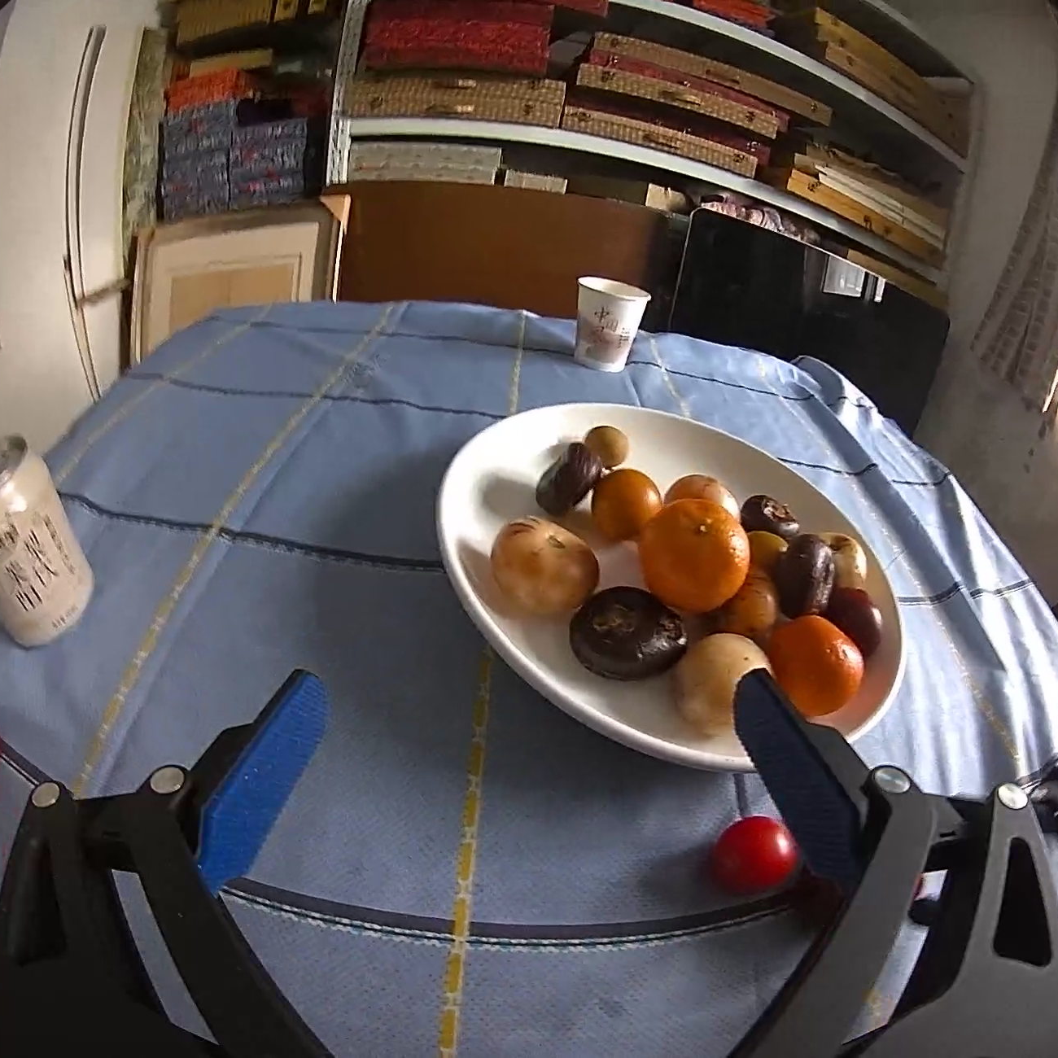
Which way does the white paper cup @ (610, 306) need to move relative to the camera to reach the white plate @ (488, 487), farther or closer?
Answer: closer
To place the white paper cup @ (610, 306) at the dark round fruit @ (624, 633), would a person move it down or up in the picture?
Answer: down
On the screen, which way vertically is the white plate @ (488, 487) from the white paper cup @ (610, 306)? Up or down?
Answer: down
